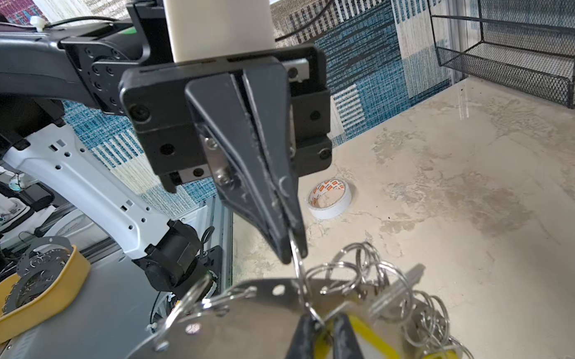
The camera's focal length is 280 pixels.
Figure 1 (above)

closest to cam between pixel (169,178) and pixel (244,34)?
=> Pixel (244,34)
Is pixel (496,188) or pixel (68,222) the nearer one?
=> Pixel (496,188)
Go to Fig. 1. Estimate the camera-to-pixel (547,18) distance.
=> 45.8 centimetres
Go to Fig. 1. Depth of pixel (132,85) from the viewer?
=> 12.8 centimetres
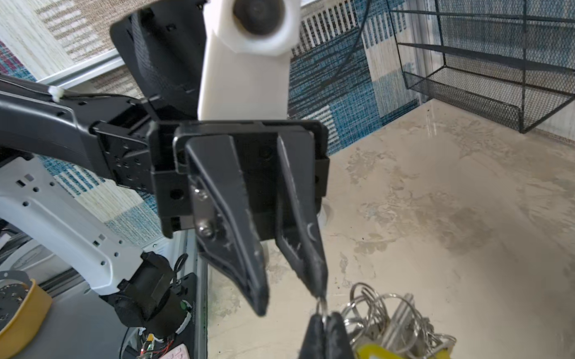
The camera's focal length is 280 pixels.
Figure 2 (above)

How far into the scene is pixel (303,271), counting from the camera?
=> 12.1 centimetres
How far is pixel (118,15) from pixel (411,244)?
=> 68.2 centimetres
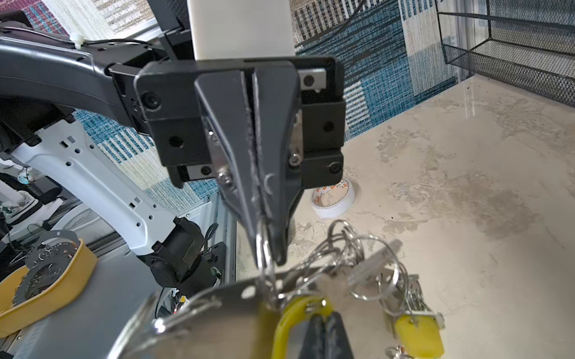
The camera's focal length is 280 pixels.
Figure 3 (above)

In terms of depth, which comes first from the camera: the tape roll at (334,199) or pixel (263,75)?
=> Pixel (263,75)
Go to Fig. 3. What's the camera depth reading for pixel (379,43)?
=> 68.0 centimetres
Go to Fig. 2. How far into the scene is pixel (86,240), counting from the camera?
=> 41.9 centimetres
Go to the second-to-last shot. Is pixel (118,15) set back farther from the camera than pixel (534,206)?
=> Yes
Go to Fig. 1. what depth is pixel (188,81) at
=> 12.9 centimetres
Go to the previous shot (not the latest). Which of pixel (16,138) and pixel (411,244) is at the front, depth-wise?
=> Pixel (16,138)
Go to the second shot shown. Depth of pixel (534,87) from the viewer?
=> 46.4 centimetres
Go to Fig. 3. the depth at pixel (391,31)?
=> 67.0 centimetres
